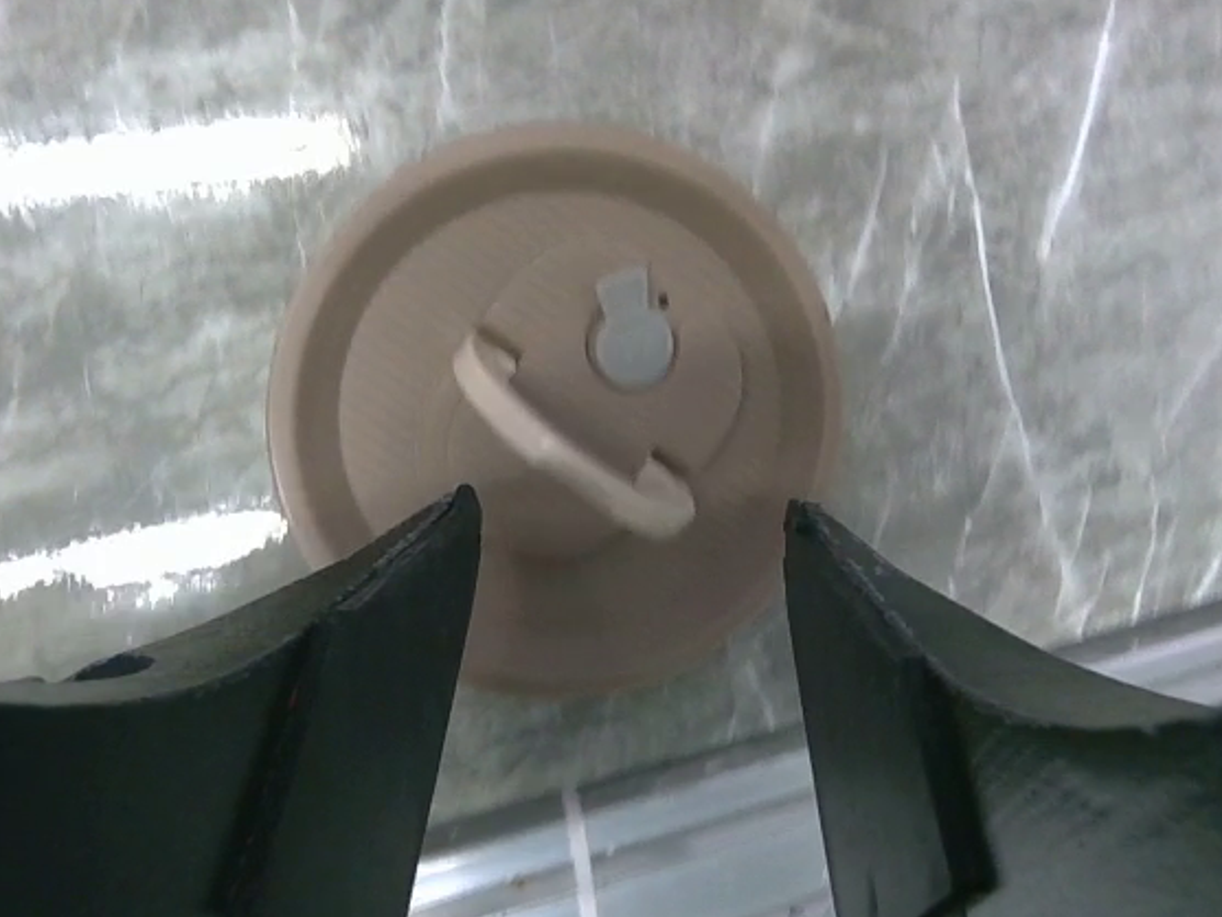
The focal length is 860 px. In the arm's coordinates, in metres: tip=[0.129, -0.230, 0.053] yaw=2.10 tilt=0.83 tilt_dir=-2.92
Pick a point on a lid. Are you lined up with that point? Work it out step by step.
Lid: pixel (562, 321)
Going straight down, the gripper lands at: (621, 509)
Error right in the image ≈ -0.006 m
Error up in the image ≈ 0.033 m
Image right, in the arm's axes = (cos(yaw), sin(yaw)) = (cos(2.10), sin(2.10)) = (-0.505, 0.863)
Image up, in the arm's axes = (-sin(yaw), cos(yaw)) = (-0.863, -0.505)
Move = error right · image right + error up · image up = -0.006 · (-0.505, 0.863) + 0.033 · (-0.863, -0.505) = (-0.025, -0.022) m
New position = tip + move = (0.129, -0.230) + (-0.025, -0.022) = (0.104, -0.252) m
Length of the move = √((-0.025)² + (-0.022)²) = 0.033 m
Lined up (within 0.02 m)? 0.033 ≥ 0.02, so no
